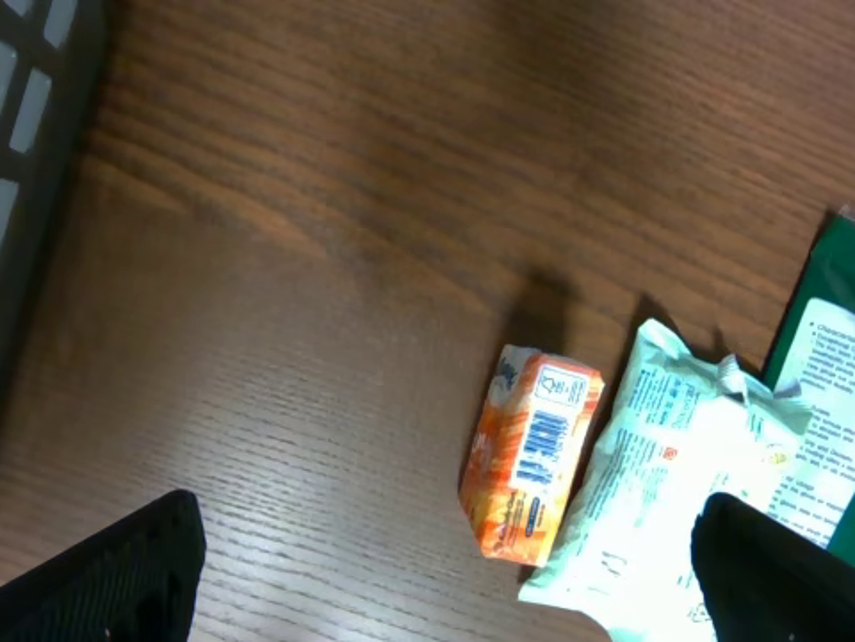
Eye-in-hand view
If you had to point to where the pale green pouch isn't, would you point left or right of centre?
Left
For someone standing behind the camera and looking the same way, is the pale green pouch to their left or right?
Right
